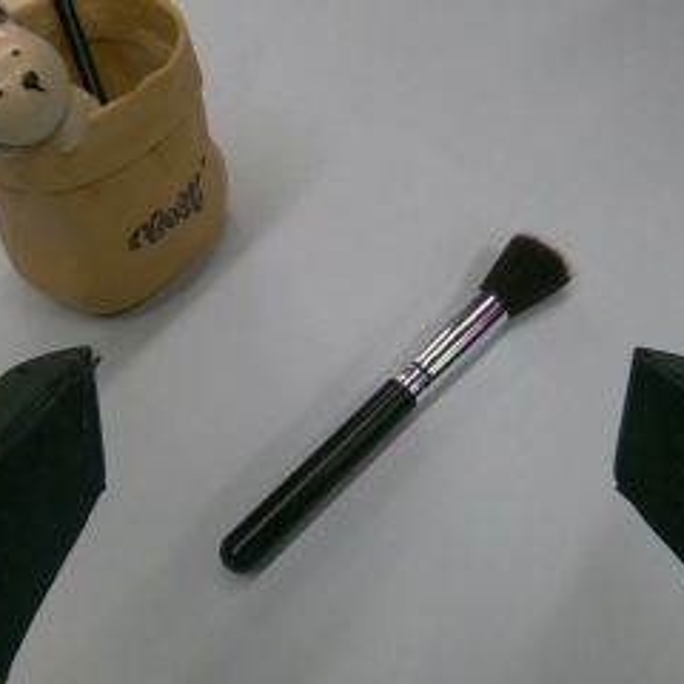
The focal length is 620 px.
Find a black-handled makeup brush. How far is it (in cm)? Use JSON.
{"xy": [531, 275], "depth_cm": 20.5}
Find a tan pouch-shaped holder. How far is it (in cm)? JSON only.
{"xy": [109, 206], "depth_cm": 18.6}
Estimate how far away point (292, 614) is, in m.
0.17
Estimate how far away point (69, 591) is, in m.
0.18
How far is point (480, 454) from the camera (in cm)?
18.9
